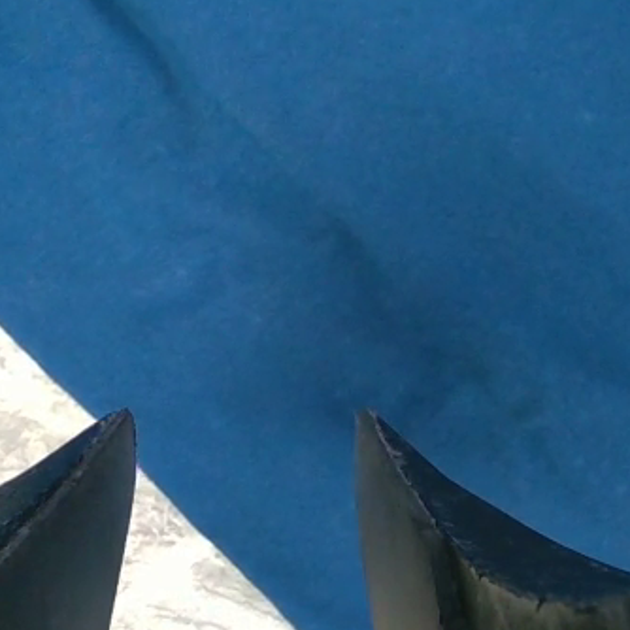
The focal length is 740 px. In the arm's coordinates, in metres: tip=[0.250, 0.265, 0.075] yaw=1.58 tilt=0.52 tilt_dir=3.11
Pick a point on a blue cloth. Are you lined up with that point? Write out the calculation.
Blue cloth: at (485, 166)
Where the gripper would land: (246, 328)
Error right in the image ≈ 0.063 m
Error up in the image ≈ 0.044 m
Image right, in the arm's axes = (cos(yaw), sin(yaw)) = (cos(1.58), sin(1.58)) = (-0.009, 1.000)
Image up, in the arm's axes = (-sin(yaw), cos(yaw)) = (-1.000, -0.009)
Move = error right * image right + error up * image up = 0.063 * (-0.009, 1.000) + 0.044 * (-1.000, -0.009) = (-0.045, 0.063) m
New position = tip + move = (0.250, 0.265) + (-0.045, 0.063) = (0.205, 0.328) m
Length of the move = sqrt((-0.045)^2 + 0.063^2) = 0.077 m
Lined up (within 0.02 m)? 0.077 >= 0.02, so no
